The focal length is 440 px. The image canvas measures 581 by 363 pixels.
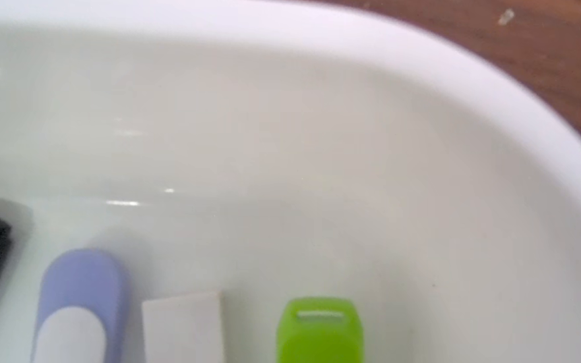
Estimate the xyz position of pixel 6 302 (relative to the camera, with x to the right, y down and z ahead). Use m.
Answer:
(-0.075, 0.030, 0.117)

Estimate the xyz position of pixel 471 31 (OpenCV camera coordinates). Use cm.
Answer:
(5.3, -4.0, 13.2)

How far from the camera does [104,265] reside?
11.7 centimetres

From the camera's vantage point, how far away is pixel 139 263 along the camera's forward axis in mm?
118

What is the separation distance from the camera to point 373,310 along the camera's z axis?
0.115 m

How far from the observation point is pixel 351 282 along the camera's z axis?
117 millimetres

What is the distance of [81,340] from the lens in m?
0.111

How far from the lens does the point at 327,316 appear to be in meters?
0.085

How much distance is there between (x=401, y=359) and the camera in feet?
0.372

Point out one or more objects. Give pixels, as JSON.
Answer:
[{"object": "box", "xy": [533, 109]}]

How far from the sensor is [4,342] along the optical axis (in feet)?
0.376

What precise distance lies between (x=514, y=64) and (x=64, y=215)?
132 mm
